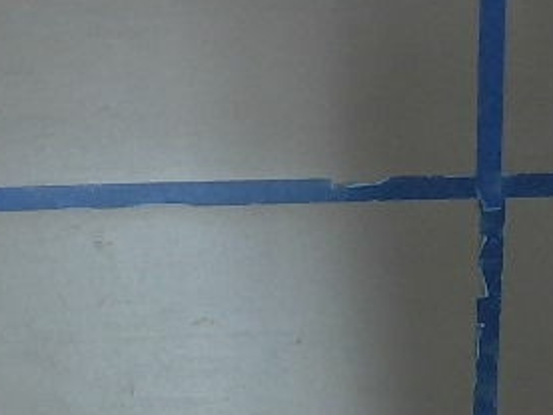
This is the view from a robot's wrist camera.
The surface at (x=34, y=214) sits 38 centimetres from the camera.
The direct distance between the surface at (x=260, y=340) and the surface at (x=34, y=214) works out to 11 centimetres.
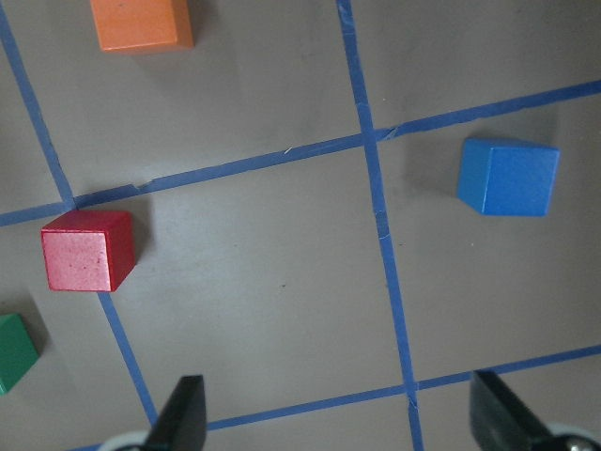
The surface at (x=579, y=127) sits 34 centimetres from the camera.
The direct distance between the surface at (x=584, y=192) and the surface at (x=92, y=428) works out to 49 centimetres.
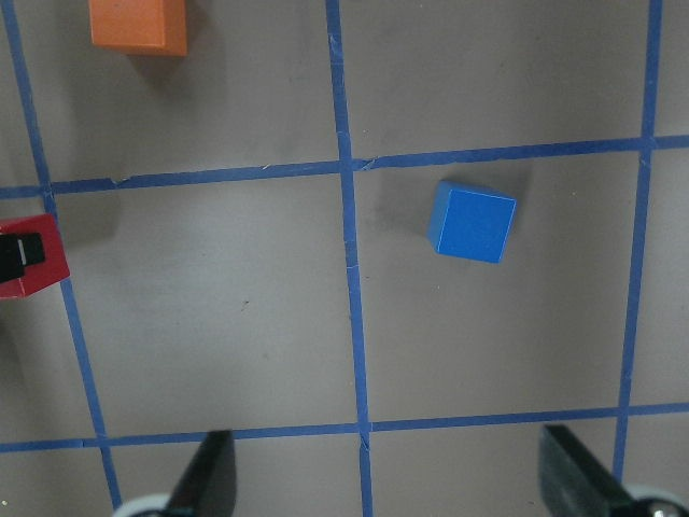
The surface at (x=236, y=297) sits 43 centimetres from the camera.
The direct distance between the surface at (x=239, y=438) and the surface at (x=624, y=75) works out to 44 centimetres.
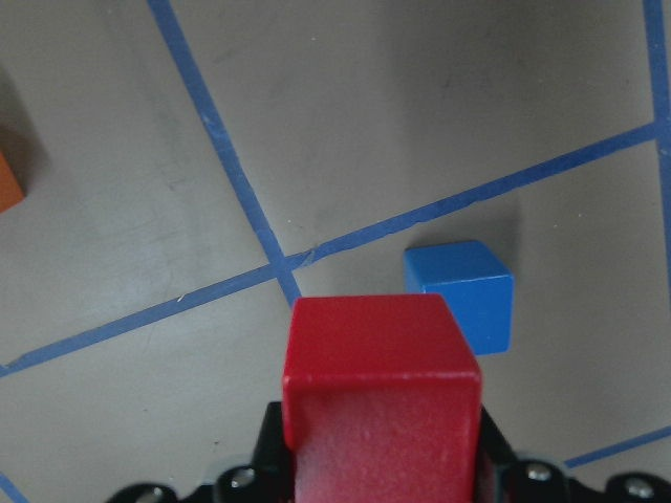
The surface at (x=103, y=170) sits 26 centimetres from the camera.
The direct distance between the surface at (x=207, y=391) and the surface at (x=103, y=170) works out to 16 centimetres.
